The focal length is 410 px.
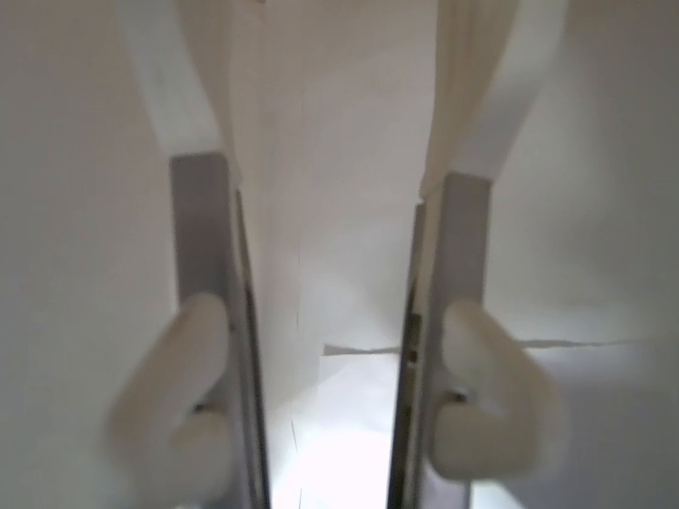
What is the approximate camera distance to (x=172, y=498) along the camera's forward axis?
5.6cm

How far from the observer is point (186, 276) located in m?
0.066

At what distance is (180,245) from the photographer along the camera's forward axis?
6.6 cm

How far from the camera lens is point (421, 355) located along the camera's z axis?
0.067 metres

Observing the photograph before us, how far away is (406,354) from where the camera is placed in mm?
73

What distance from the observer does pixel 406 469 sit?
0.065 meters
